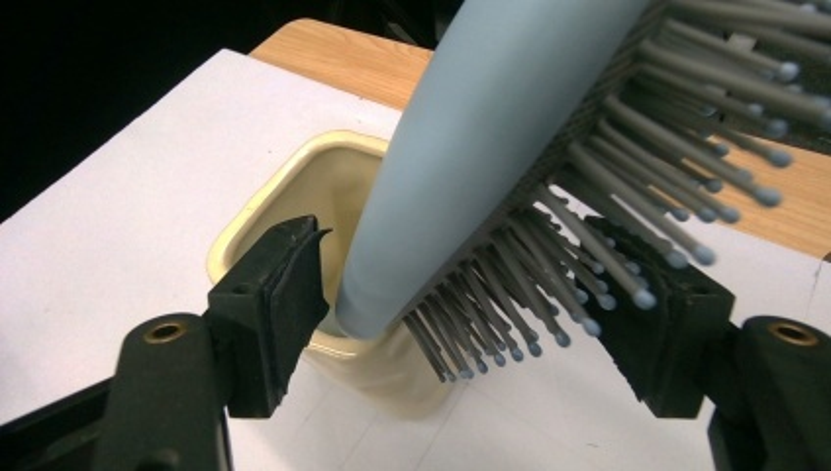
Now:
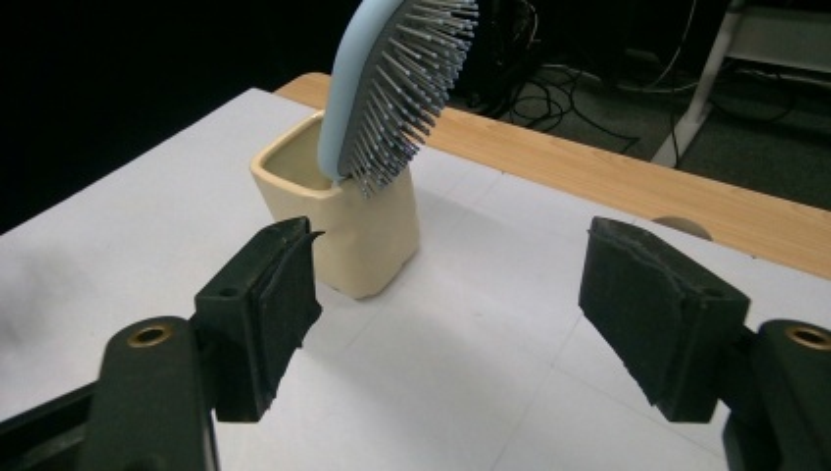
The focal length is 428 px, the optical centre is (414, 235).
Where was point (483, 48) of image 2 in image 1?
out of view
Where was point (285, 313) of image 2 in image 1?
on the gripper
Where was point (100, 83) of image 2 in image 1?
[40, 38]
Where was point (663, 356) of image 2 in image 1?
on the gripper
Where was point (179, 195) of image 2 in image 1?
[135, 224]
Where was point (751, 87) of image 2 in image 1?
out of view
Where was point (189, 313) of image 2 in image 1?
hidden
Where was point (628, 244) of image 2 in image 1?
on the gripper
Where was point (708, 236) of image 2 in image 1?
out of view
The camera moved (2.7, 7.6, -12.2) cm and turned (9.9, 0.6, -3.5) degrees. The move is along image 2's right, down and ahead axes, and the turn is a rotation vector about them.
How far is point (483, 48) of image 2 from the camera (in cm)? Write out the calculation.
In image 1: out of view, so can't triangulate
Depth by eye: about 154.7 cm
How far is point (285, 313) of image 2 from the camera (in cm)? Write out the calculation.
In image 1: it moves with the camera, so can't triangulate
Depth by eye: about 8.3 cm
